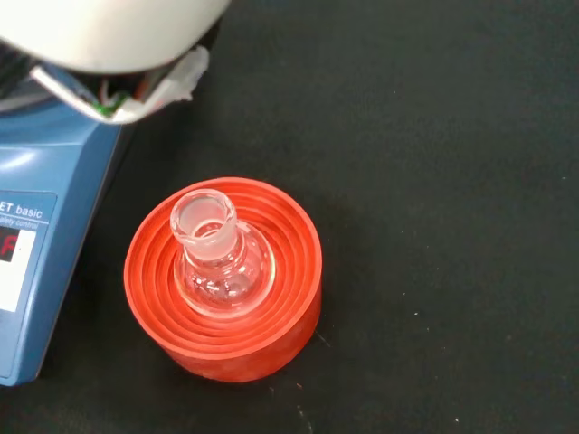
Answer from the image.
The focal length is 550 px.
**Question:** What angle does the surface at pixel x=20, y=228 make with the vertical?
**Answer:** Approximately 72°.

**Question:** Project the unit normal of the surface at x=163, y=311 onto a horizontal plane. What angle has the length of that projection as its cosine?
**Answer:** Approximately 53°.

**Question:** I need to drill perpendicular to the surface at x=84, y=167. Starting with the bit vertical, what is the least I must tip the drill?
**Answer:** Approximately 77°.

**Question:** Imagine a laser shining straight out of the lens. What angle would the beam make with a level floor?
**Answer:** Approximately 61°.

